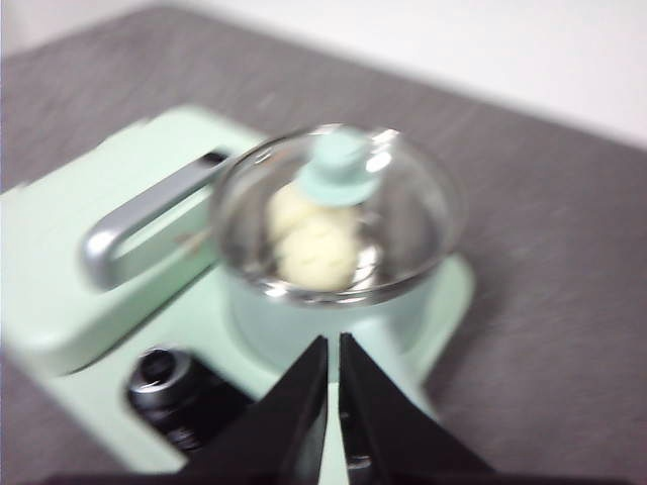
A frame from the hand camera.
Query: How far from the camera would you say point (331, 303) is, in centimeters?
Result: 24.3 centimeters
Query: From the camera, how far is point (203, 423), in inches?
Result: 10.9 inches
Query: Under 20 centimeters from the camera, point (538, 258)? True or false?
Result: false
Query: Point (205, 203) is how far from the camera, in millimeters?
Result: 359 millimeters
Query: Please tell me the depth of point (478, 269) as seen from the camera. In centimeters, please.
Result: 44.8 centimeters
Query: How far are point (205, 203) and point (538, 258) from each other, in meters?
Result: 0.327 meters
